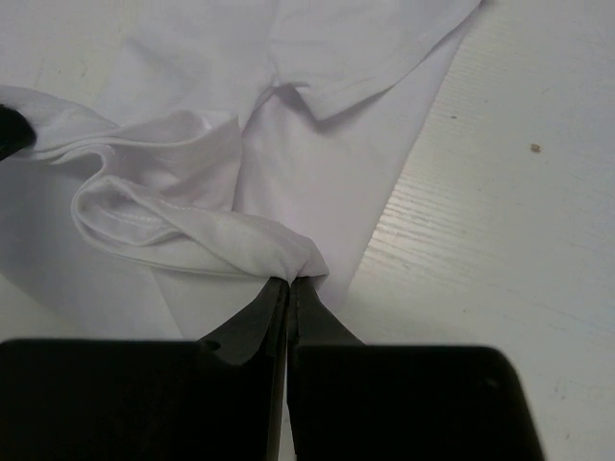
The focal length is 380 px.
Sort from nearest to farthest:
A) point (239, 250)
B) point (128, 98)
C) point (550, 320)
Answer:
point (239, 250)
point (550, 320)
point (128, 98)

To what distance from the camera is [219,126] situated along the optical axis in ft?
0.58

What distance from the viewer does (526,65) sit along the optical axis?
243mm

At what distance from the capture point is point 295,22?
0.833 ft

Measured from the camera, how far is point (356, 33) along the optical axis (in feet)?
0.82

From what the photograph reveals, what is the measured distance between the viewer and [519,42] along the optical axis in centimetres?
24.4

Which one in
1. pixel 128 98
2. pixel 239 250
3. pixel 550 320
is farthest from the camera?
pixel 128 98

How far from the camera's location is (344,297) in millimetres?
242

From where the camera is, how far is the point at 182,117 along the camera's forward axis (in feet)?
0.56

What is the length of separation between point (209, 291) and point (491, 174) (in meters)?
0.19

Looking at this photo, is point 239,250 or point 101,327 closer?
point 239,250

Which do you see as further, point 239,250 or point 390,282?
point 390,282

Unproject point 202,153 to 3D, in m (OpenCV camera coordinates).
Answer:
(-0.050, -0.039, 0.177)

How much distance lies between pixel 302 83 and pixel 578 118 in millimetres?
180

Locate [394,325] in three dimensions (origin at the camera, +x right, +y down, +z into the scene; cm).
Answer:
(5.5, 5.6, 23.9)

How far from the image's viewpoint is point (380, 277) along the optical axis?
24.1 cm

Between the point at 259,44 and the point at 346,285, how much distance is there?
0.566ft

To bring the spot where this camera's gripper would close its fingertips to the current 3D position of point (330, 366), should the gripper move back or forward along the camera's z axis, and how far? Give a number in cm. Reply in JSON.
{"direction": "back", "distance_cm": 11.7}

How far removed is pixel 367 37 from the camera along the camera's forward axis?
25.0 centimetres

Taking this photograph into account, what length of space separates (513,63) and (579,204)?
100 mm

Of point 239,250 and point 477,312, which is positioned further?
point 477,312

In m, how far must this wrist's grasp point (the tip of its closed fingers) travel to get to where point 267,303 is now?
0.05

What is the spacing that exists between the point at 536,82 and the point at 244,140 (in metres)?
0.20

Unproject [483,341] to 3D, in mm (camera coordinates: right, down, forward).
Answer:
(111, 66, 235)

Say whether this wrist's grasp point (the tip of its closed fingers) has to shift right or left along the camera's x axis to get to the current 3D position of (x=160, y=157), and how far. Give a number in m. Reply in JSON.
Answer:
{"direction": "left", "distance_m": 0.059}

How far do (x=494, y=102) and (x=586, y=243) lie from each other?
0.350 ft

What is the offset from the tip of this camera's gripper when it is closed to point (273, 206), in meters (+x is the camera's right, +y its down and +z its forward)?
(-0.016, -0.036, 0.099)
